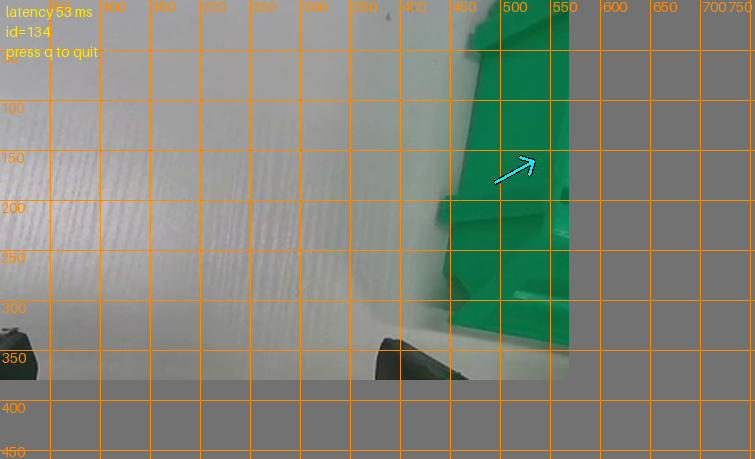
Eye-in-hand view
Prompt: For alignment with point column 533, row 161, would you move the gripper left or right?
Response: right

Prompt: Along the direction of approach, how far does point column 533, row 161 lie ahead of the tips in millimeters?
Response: 120

